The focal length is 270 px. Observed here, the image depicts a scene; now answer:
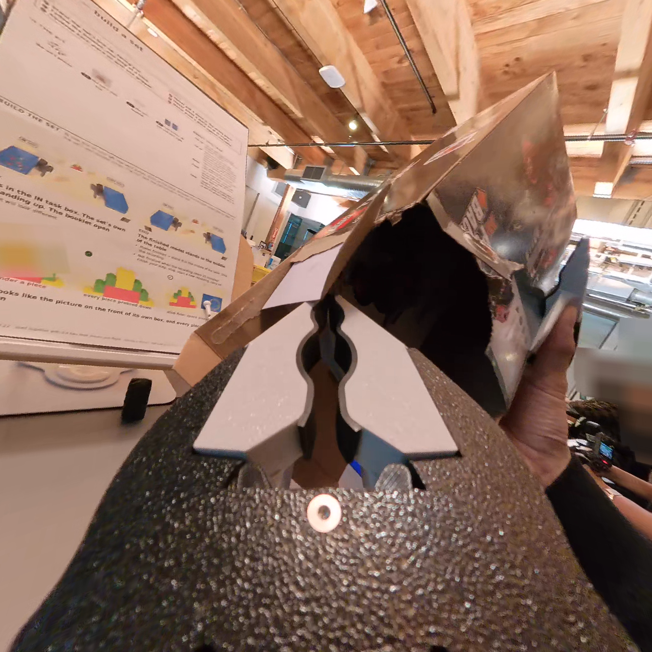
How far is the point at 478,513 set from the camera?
0.175 ft

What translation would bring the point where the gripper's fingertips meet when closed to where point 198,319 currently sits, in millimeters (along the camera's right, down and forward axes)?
(-185, 5, 245)

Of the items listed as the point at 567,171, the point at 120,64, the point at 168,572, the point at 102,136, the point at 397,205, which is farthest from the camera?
the point at 120,64

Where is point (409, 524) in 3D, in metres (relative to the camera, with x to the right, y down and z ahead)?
(0.015, 0.035, 0.049)

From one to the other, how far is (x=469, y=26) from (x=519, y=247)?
3.489 meters

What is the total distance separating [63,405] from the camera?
34.2 cm

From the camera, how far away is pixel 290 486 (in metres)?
0.321

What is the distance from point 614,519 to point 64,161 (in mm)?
595

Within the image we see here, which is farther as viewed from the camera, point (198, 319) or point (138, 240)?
point (198, 319)

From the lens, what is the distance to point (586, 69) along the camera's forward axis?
228.2 cm

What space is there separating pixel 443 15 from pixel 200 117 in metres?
2.934

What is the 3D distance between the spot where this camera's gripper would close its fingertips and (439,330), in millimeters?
138

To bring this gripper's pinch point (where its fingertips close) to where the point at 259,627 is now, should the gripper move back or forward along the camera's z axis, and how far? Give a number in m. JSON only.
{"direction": "back", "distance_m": 0.114}

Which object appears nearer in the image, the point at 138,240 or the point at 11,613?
the point at 11,613

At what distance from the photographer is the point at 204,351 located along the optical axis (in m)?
0.138

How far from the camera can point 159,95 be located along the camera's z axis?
0.392 m

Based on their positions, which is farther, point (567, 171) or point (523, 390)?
point (567, 171)

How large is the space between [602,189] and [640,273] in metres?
2.092

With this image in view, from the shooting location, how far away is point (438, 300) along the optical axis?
24.6 centimetres

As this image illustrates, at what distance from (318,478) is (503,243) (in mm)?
184

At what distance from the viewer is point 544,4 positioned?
2010 millimetres

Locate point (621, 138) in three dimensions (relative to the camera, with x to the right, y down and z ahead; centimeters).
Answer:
(224.6, -142.4, 207.6)

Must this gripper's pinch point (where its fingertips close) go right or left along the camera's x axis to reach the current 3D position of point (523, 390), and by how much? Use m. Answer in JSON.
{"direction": "right", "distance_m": 0.153}

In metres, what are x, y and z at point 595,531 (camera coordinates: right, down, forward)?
(0.186, 0.143, 0.190)

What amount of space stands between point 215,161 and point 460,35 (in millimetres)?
3193

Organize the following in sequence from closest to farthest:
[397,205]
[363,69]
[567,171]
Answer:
[397,205], [567,171], [363,69]

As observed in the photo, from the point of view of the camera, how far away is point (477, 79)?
106.15 inches
